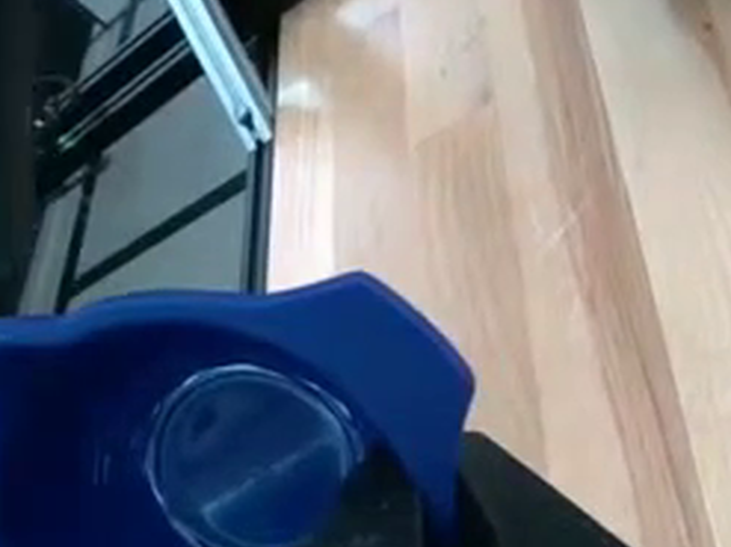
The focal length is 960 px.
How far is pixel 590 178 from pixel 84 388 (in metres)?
0.29

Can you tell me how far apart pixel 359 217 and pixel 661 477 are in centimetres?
20.5

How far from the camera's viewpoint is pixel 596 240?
34.8cm

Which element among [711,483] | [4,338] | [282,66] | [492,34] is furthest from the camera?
[282,66]

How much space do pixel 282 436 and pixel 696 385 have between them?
0.713 feet

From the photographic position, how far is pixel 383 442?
0.321 feet

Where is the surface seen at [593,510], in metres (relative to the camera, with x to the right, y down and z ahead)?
(0.070, 0.073, 0.296)

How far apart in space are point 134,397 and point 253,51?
50.2 cm

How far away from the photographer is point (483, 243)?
38.6 cm

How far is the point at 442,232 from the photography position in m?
0.41

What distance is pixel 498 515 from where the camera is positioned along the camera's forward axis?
0.271 feet

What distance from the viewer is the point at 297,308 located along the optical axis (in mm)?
98

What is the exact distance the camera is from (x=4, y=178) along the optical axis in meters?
0.11

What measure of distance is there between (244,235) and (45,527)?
0.41 m

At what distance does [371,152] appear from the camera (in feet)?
1.54

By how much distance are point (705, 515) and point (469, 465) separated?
202 millimetres

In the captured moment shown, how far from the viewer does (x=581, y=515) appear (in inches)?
3.25

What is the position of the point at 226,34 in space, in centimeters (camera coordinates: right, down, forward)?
(-8.0, -13.7, 55.2)

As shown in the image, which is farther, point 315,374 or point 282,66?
point 282,66

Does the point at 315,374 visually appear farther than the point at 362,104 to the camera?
No

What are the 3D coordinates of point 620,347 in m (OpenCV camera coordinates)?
(0.083, 0.025, 0.319)

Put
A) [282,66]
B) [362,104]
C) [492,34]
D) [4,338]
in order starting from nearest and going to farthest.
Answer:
[4,338], [492,34], [362,104], [282,66]

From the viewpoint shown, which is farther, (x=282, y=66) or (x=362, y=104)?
(x=282, y=66)
